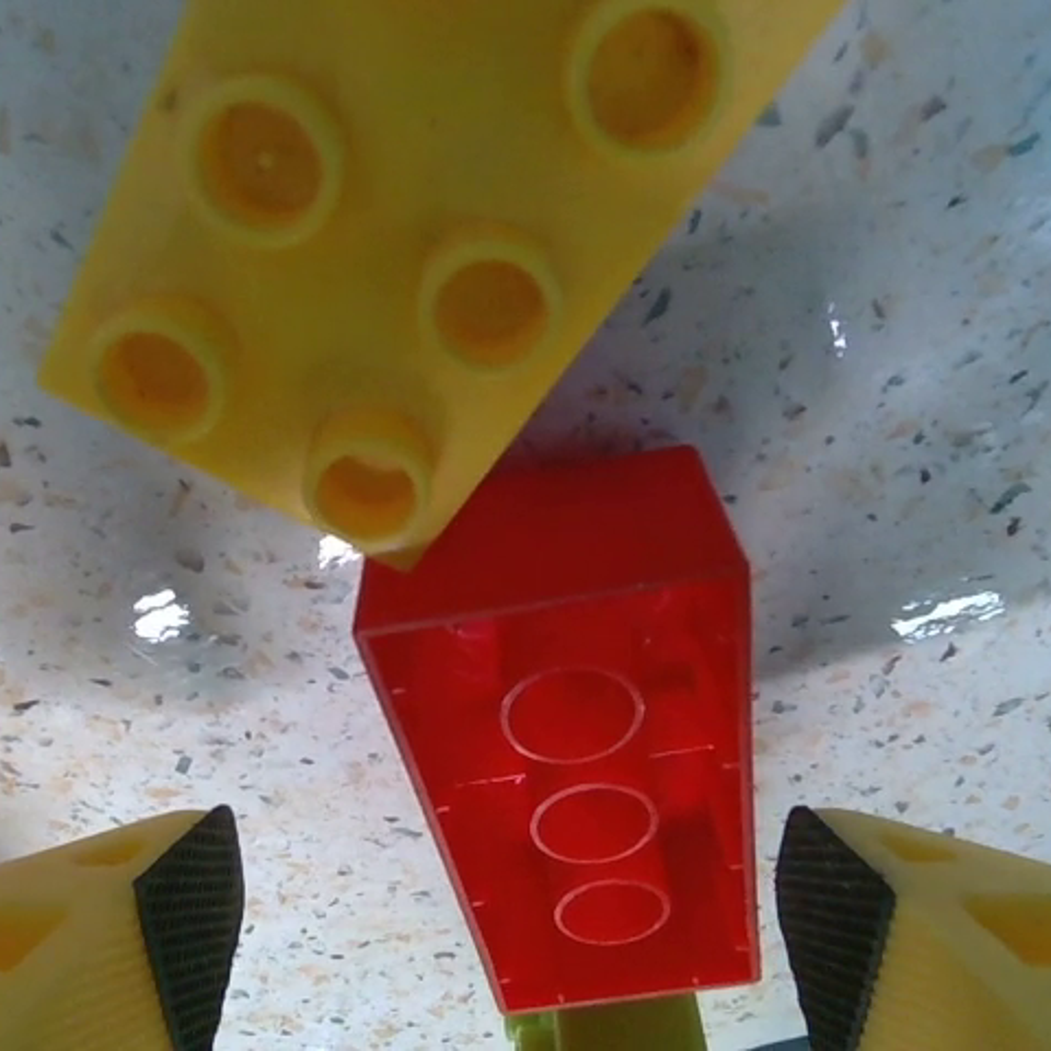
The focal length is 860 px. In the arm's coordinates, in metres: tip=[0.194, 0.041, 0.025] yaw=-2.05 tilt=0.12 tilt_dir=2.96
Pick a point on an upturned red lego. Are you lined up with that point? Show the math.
Upturned red lego: pixel (570, 721)
Spot straight below the gripper: (508, 852)
Error right in the picture: about 0.005 m
Error up in the picture: about 0.022 m
Picture right, in the arm's axes = (cos(yaw), sin(yaw)) = (cos(-2.05), sin(-2.05)) = (-0.461, -0.887)
Picture up, in the arm's axes = (-sin(yaw), cos(yaw)) = (0.887, -0.461)
Move = error right * picture right + error up * picture up = 0.005 * (-0.461, -0.887) + 0.022 * (0.887, -0.461) = (0.017, -0.015) m
New position = tip + move = (0.194, 0.041) + (0.017, -0.015) = (0.211, 0.026) m
Distance to move = sqrt(0.017^2 + (-0.015)^2) = 0.023 m
Lined up (within 0.02 m)? 0.023 >= 0.02, so no
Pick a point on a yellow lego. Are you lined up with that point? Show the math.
Yellow lego: pixel (428, 222)
Spot straight below the gripper: (508, 852)
Error right in the picture: about -0.005 m
Error up in the picture: about 0.066 m
Picture right, in the arm's axes = (cos(yaw), sin(yaw)) = (cos(-2.05), sin(-2.05)) = (-0.461, -0.887)
Picture up, in the arm's axes = (-sin(yaw), cos(yaw)) = (0.887, -0.461)
Move = error right * picture right + error up * picture up = -0.005 * (-0.461, -0.887) + 0.066 * (0.887, -0.461) = (0.061, -0.026) m
New position = tip + move = (0.194, 0.041) + (0.061, -0.026) = (0.255, 0.015) m
Distance to move = sqrt(0.061^2 + (-0.026)^2) = 0.066 m
Lined up (within 0.02 m)? 0.066 >= 0.02, so no
